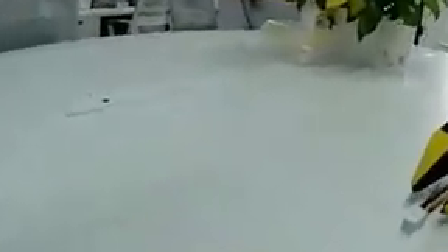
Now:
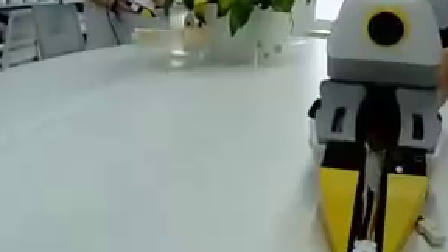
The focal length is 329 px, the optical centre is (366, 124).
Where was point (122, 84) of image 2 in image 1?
[247, 69]
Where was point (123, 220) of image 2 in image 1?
[224, 184]
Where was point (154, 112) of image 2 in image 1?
[273, 101]
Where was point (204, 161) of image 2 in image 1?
[307, 152]
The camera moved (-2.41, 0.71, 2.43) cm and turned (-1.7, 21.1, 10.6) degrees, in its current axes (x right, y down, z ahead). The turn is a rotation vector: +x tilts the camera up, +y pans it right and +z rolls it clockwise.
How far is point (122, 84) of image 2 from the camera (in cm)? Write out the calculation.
In image 1: (247, 69)
Lens distortion: too large to triangulate
Depth: about 40.7 cm
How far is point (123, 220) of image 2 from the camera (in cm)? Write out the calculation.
In image 1: (224, 184)
Lens distortion: too large to triangulate
Depth: about 13.5 cm
